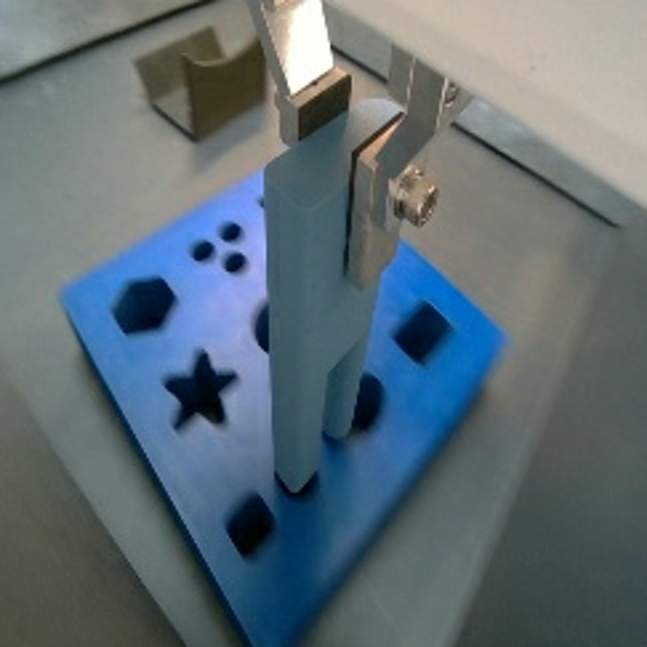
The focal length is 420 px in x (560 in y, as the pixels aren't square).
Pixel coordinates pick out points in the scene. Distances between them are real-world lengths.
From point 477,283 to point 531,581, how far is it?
22.7 centimetres

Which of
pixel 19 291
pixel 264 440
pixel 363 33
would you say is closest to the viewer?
pixel 264 440

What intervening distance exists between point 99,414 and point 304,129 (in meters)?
0.25

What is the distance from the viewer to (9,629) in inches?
6.96

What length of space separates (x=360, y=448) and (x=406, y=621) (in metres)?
0.08

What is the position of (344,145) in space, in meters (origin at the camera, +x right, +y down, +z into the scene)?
(0.007, -0.042, 0.129)

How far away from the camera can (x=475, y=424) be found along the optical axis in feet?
1.07

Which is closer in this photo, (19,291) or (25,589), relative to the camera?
(25,589)

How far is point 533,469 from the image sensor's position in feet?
0.96

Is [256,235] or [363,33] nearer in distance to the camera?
[256,235]

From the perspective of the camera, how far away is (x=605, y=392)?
0.911 feet

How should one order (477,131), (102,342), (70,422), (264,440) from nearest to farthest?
(264,440) < (102,342) < (70,422) < (477,131)

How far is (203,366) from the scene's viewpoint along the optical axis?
275mm

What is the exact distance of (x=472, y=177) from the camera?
0.49 metres

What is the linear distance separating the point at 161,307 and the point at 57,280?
11.2cm

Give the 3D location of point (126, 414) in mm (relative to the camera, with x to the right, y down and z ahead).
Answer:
(-117, 40, 244)

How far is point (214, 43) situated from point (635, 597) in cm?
58.5

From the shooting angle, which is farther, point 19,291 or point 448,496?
point 19,291

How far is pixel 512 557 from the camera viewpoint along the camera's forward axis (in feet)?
0.82

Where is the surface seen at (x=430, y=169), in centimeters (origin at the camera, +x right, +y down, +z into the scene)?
(12.5, -13.6, 49.2)

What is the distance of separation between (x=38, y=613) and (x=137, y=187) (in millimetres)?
316

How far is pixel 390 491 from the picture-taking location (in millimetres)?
239

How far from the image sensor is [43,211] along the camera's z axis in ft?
1.28
